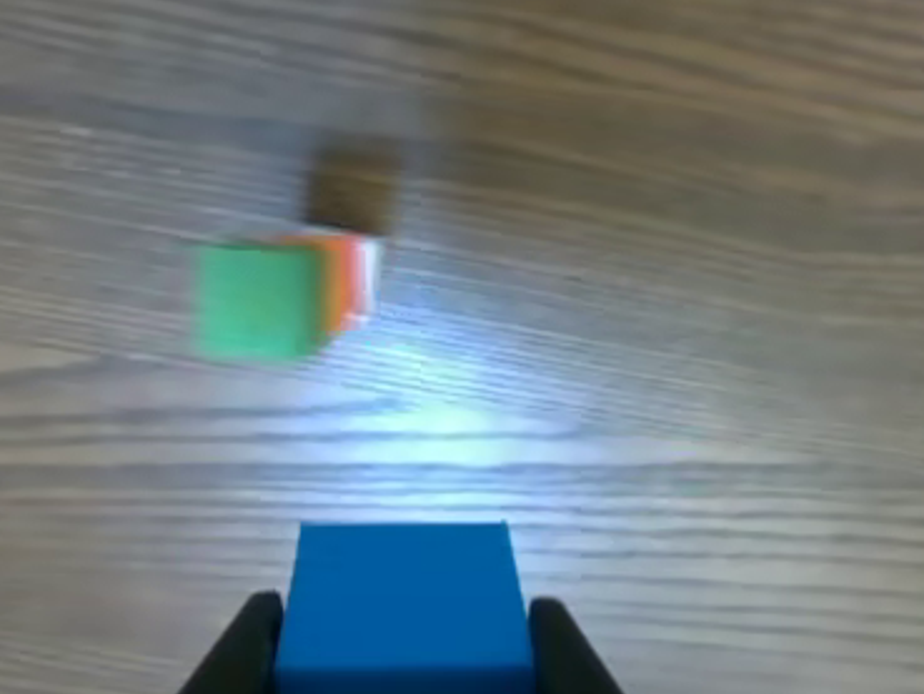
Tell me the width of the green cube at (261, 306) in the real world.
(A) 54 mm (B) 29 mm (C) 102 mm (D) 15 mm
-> B
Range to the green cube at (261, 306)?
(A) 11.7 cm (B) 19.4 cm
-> B
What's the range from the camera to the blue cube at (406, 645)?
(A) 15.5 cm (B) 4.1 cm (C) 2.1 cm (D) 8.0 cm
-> D
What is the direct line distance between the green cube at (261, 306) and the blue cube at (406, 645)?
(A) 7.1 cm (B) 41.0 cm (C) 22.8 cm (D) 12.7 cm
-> D
